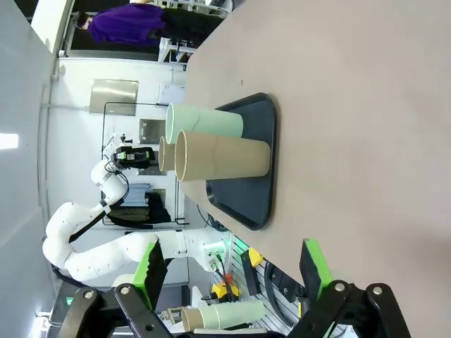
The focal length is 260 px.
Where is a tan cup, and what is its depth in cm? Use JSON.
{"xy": [206, 156], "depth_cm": 38.9}
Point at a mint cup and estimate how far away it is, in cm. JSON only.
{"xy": [182, 117], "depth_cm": 48.2}
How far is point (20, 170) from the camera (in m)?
2.650
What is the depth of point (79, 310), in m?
0.083
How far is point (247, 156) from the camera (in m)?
0.427
